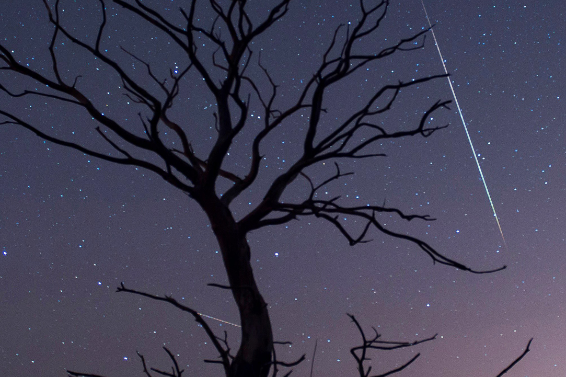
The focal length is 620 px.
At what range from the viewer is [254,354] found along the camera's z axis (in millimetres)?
5528

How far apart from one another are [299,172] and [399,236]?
127 cm

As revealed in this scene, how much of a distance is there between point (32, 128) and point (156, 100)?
1.07 metres

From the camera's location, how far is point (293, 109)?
6.44 m

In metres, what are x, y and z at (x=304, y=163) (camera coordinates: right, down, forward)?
(0.22, -0.26, 6.26)

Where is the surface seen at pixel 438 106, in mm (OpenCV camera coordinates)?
(1546, -820, 6136)

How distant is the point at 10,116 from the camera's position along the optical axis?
572cm

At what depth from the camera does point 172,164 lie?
589 centimetres

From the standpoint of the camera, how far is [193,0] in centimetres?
554

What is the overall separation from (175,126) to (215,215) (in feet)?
3.35

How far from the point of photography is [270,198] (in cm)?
626

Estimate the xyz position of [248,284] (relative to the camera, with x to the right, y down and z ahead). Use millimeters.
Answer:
(-322, 900, 5903)

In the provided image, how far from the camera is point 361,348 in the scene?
4639 mm

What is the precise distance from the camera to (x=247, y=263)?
6.09 metres

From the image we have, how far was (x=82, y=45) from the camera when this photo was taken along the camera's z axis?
561 cm
